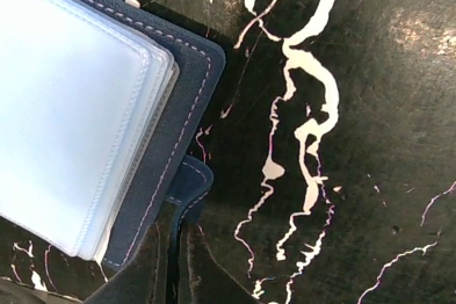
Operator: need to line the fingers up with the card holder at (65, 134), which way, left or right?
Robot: To reach the card holder at (65, 134), the hand has to go left.
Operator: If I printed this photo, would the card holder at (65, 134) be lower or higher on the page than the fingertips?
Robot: The card holder at (65, 134) is higher in the photo.
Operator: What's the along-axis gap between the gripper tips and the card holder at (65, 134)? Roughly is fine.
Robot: Only counting the approach direction, the card holder at (65, 134) is forward of the fingertip plane by 1 inch.
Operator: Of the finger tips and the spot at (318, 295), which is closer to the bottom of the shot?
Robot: The spot at (318, 295) is nearer the bottom of the shot than the finger tips.
